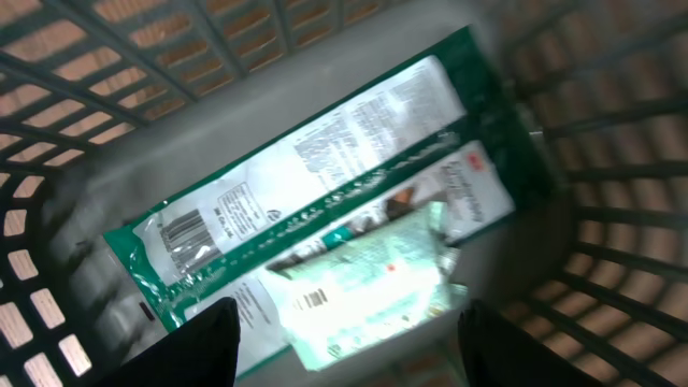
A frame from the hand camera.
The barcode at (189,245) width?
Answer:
Around 1.2 inches.
